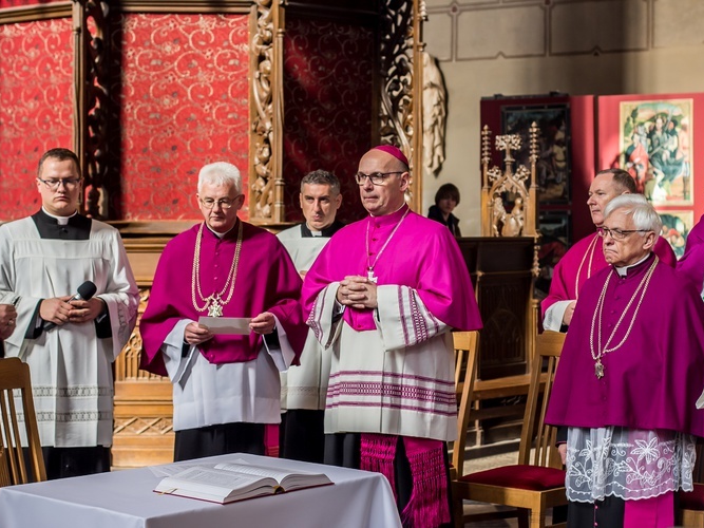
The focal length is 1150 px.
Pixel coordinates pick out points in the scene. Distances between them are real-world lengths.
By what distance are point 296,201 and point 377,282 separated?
254 cm

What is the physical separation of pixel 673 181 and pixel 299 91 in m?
6.42

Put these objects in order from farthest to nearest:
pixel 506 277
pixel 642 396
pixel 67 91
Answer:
pixel 506 277 → pixel 67 91 → pixel 642 396

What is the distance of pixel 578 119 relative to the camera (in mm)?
12580

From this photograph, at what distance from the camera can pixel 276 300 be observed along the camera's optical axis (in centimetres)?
478

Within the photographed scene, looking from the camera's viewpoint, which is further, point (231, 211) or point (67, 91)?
point (67, 91)

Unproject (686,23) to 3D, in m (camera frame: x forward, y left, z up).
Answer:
(12.72, -3.72, 2.67)

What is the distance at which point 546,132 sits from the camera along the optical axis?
12.7 meters

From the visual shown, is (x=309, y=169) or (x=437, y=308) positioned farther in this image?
(x=309, y=169)

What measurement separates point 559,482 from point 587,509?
0.55 m

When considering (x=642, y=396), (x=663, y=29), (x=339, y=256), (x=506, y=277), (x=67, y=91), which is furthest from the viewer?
(x=663, y=29)

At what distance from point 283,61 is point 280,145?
51 cm

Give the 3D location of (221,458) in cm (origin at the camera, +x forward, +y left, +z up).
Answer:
(366, 42, -62)

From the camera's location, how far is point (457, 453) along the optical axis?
16.0 feet

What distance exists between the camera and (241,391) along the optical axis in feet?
14.8

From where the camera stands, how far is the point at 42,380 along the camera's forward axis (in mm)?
4844

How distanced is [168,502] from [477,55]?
37.5 ft

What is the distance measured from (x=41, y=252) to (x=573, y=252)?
2.34 meters

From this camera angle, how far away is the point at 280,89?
22.1ft

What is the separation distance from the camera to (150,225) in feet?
22.7

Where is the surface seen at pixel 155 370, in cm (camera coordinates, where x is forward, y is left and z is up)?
(464, 79, -43)

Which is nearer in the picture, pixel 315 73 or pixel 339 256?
pixel 339 256

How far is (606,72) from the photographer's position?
13.2 meters
